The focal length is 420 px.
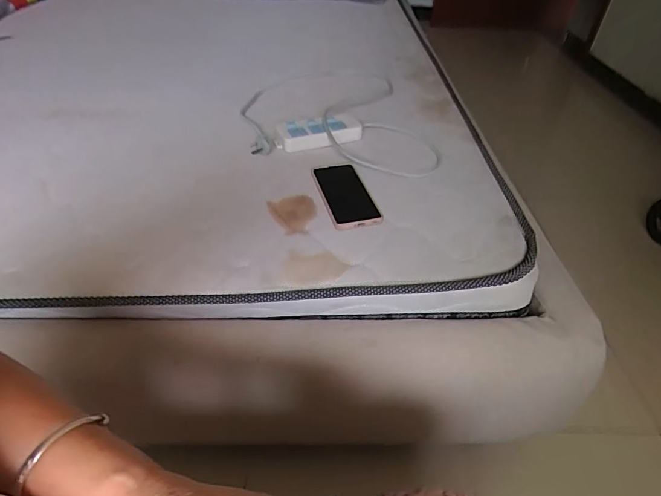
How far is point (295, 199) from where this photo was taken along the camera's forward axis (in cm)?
69.4

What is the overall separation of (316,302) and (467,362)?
21.8 centimetres

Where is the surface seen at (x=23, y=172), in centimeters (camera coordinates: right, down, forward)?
(-58.0, -14.2, 79.7)

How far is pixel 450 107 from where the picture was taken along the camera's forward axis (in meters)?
1.00

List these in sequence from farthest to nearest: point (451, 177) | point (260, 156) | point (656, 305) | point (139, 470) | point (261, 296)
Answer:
1. point (656, 305)
2. point (260, 156)
3. point (451, 177)
4. point (261, 296)
5. point (139, 470)

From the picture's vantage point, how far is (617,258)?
150.8cm

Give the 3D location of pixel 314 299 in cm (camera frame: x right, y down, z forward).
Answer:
(-2.1, 6.7, 55.6)

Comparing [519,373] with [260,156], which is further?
[260,156]

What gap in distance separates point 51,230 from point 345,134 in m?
0.55

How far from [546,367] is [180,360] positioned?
1.596 feet

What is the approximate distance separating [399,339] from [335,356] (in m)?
0.09

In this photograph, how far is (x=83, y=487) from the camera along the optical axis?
0.792ft

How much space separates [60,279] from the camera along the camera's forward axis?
0.57 metres

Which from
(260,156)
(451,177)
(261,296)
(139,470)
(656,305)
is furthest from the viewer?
(656,305)

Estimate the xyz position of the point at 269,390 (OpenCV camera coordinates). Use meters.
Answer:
(-0.083, 0.193, 0.573)

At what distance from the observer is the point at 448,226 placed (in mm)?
663

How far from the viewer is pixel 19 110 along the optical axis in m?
1.02

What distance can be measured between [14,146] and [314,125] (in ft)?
2.05

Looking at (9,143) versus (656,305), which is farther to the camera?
(656,305)

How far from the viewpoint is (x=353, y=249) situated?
24.46 inches

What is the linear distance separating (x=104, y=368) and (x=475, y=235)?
550 millimetres

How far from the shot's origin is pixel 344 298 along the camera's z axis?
0.56 metres

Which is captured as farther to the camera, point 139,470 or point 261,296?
point 261,296
